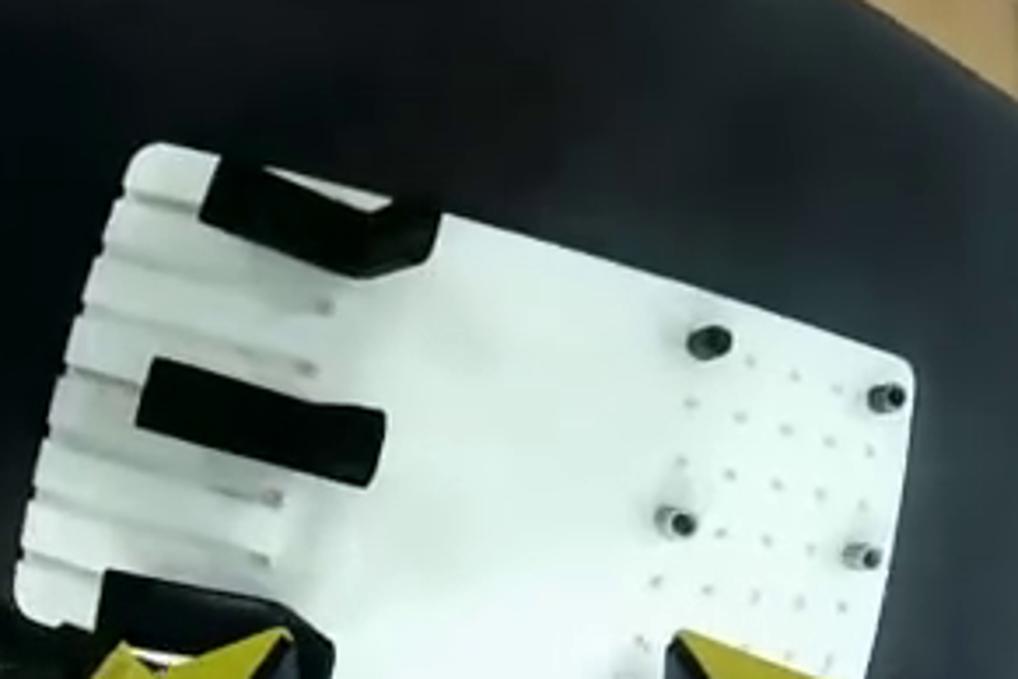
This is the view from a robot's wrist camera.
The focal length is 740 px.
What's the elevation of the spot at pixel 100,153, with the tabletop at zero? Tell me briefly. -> Its height is 0cm.
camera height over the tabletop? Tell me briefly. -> The camera is at 23cm.
